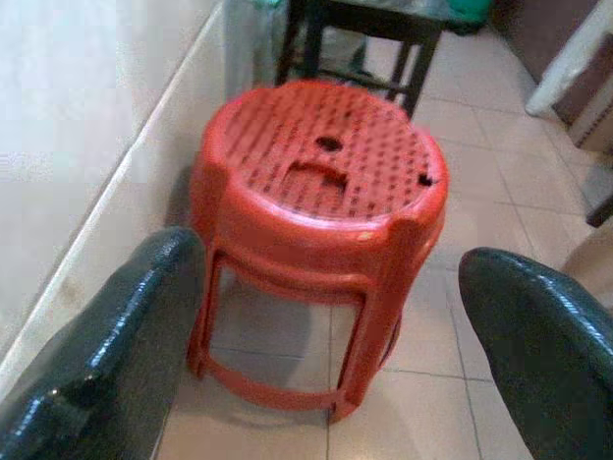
Which is at a greater distance from the camera, point (392, 376) or point (300, 49)?
[A] point (392, 376)
[B] point (300, 49)
=> B
Is point (170, 122) or is point (278, 251) the farther one from the camera?
[A] point (170, 122)
[B] point (278, 251)
=> A
Check the photo: how much farther is point (306, 136) than point (252, 196)?
[A] 39 mm
[B] 77 mm
[C] 20 mm
[D] 10 mm
=> B
Any idea how far point (278, 251) is from point (392, 376)?
[A] 297 mm
[B] 849 mm
[C] 502 mm
[D] 175 mm
=> C
what is distance of point (355, 218) to the camera
[A] 402 mm
[B] 278 mm
[C] 581 mm
[D] 839 mm
=> A
